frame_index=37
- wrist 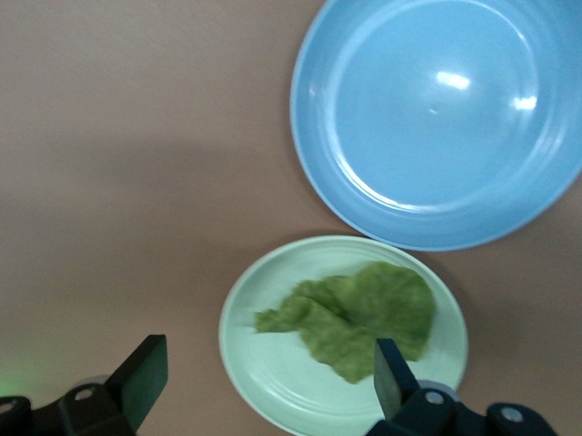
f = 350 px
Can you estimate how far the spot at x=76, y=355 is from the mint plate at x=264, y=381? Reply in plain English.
From the mint plate at x=264, y=381 to the spot at x=76, y=355 it is 19.6 cm.

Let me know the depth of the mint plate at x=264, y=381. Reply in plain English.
Measured from the camera, the mint plate at x=264, y=381 is 31.6 cm away.

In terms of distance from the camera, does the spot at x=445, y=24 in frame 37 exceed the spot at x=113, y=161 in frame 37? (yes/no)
no

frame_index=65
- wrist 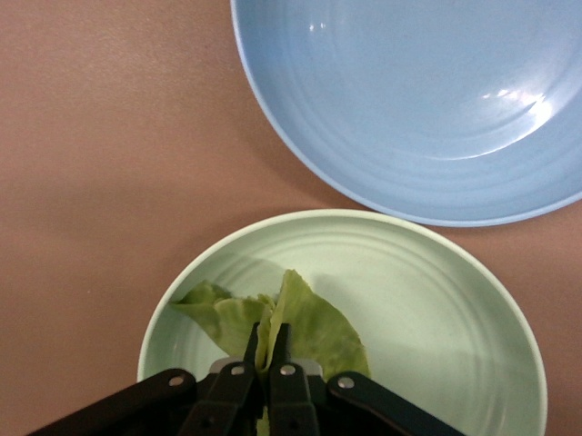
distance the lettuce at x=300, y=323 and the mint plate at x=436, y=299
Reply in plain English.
distance from the lettuce at x=300, y=323 to the mint plate at x=436, y=299 is roughly 6.7 cm

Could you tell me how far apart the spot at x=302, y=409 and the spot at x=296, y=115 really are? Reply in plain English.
The distance from the spot at x=302, y=409 to the spot at x=296, y=115 is 11.7 cm.

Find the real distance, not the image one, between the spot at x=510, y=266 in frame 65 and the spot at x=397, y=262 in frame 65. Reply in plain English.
The straight-line distance between the spot at x=510, y=266 in frame 65 and the spot at x=397, y=262 in frame 65 is 5.9 cm.

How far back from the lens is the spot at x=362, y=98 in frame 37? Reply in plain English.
From the lens, the spot at x=362, y=98 in frame 37 is about 24.4 cm away.

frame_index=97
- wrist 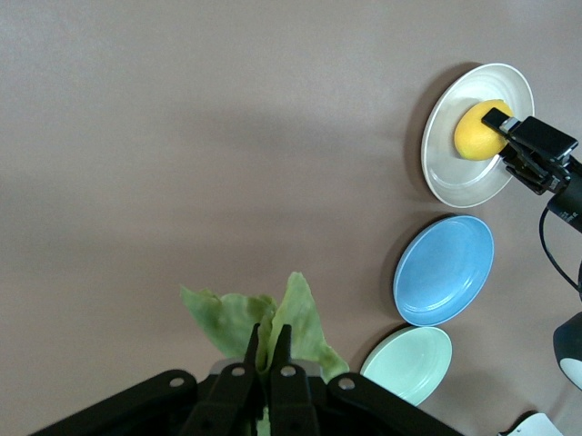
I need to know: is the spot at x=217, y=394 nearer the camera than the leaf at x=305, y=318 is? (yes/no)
yes

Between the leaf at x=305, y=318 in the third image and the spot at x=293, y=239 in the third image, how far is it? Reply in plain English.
In the real scene, the spot at x=293, y=239 in the third image and the leaf at x=305, y=318 in the third image are separated by 29.7 cm, point to point.

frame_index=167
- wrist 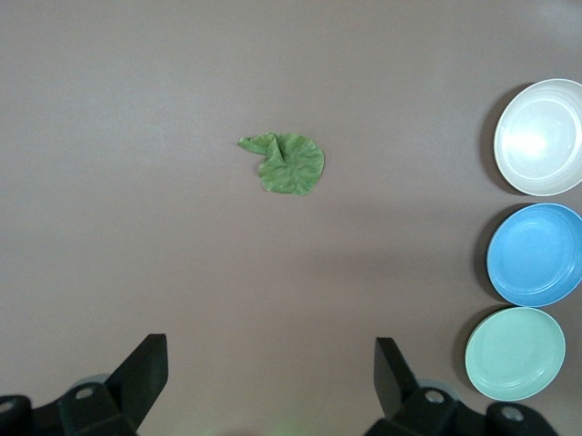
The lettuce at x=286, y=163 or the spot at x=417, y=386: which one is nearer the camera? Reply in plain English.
Measured from the camera, the closer of the lettuce at x=286, y=163 and the spot at x=417, y=386 is the spot at x=417, y=386.

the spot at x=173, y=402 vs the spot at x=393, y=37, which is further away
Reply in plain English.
Between the spot at x=393, y=37 and the spot at x=173, y=402, the one that lies farther from the camera is the spot at x=173, y=402.

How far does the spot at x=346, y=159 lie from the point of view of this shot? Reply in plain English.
In camera coordinates, the spot at x=346, y=159 has a depth of 61.6 cm.

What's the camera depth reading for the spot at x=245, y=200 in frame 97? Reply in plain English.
The picture puts the spot at x=245, y=200 in frame 97 at a depth of 41.7 cm.

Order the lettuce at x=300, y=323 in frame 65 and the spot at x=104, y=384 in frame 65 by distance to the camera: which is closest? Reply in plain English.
Between the lettuce at x=300, y=323 in frame 65 and the spot at x=104, y=384 in frame 65, the lens is nearest to the lettuce at x=300, y=323 in frame 65.

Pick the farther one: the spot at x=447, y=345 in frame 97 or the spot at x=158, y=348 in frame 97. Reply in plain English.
Of the spot at x=447, y=345 in frame 97 and the spot at x=158, y=348 in frame 97, the one farther from the camera is the spot at x=447, y=345 in frame 97.

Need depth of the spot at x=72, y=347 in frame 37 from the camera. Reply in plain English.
Looking through the camera, the spot at x=72, y=347 in frame 37 is about 35.1 cm away.

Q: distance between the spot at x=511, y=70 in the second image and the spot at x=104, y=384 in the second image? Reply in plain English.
Straight-line distance, the spot at x=511, y=70 in the second image to the spot at x=104, y=384 in the second image: 27.1 cm.

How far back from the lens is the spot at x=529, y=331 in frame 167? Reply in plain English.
The range from the camera to the spot at x=529, y=331 in frame 167 is 68.2 cm.

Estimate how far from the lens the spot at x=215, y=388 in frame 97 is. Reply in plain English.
The picture puts the spot at x=215, y=388 in frame 97 at a depth of 10.7 cm.

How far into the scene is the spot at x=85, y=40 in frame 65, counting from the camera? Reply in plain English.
The estimated depth of the spot at x=85, y=40 in frame 65 from the camera is 17.7 cm.

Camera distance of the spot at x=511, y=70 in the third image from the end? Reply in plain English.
The spot at x=511, y=70 in the third image from the end appears at a camera distance of 15.5 cm.

